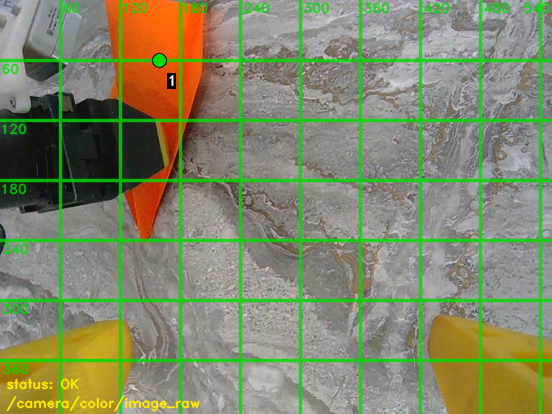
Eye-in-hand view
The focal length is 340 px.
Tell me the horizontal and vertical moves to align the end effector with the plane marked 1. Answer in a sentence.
Translate 9.4 centimeters to the left and 6.4 centimeters up.
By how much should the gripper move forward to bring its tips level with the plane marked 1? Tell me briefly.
Looks like 22.2 centimeters.
